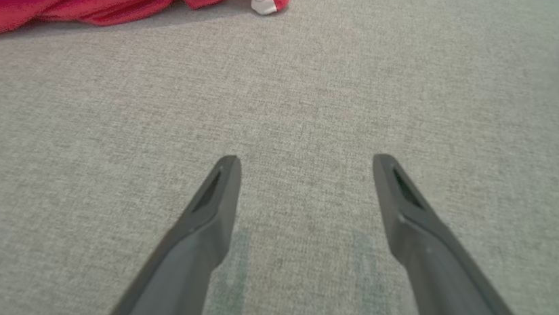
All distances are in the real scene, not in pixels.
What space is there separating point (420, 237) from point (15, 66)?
22.3 cm

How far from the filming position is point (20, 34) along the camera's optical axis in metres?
0.21

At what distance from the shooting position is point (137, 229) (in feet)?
0.44

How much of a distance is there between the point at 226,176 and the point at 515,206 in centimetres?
12.5

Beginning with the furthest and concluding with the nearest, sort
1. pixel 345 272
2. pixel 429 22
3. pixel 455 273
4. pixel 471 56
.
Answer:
pixel 429 22 → pixel 471 56 → pixel 345 272 → pixel 455 273

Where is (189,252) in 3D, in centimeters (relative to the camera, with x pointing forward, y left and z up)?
(7.6, 2.0, -2.1)

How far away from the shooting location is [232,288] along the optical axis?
0.397ft

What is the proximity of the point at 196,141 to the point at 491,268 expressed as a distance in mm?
135

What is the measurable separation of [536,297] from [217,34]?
0.21 m

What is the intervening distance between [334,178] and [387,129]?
41 millimetres

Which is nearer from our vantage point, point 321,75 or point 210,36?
point 321,75

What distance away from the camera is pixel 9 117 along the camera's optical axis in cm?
16.7

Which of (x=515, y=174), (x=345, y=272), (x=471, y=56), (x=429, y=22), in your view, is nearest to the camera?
(x=345, y=272)

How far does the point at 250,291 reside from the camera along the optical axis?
12.0 cm

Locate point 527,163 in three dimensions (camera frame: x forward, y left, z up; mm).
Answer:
(147, -120, -4)

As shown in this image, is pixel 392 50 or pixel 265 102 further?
pixel 392 50

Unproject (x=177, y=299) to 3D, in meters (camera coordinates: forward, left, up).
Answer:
(0.070, 0.020, -0.029)

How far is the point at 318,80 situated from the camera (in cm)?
18.1

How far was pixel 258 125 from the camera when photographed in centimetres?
16.2

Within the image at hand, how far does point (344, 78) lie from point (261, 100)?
0.05 m

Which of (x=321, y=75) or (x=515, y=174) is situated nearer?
(x=515, y=174)

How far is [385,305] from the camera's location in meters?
0.12

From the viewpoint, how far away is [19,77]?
185 mm
